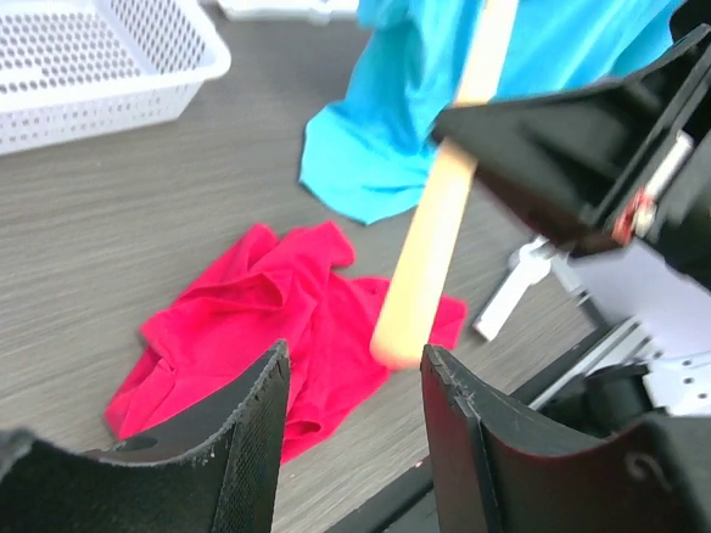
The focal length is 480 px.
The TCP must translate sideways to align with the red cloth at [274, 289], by 8.7 cm to the left.
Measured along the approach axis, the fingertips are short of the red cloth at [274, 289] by 21.4 cm.
